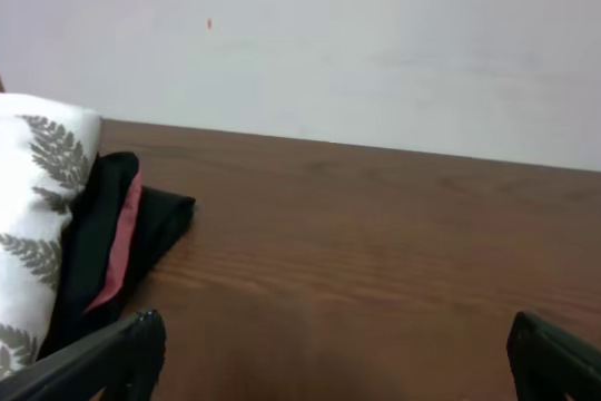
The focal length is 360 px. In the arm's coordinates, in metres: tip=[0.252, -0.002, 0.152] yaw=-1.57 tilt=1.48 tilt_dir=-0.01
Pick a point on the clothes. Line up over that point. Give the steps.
Clothes: pixel (23, 223)
Going straight down, the gripper lands: below the image
Offset right in the image ≈ -0.170 m
Offset up in the image ≈ 0.102 m
Image right, in the arm's axes = (cos(yaw), sin(yaw)) = (cos(-1.57), sin(-1.57)) = (0.001, -1.000)
Image up, in the arm's axes = (-sin(yaw), cos(yaw)) = (1.000, 0.001)
Move = offset right × image right + offset up × image up = -0.170 × (0.001, -1.000) + 0.102 × (1.000, 0.001) = (0.102, 0.170) m
Goal = tip + move = (0.252, -0.002) + (0.102, 0.170) = (0.354, 0.168) m
Distance to move = √(0.102² + 0.170²) = 0.198 m
Lined up before moving (within 0.02 m)? 0.198 ≥ 0.02, so no
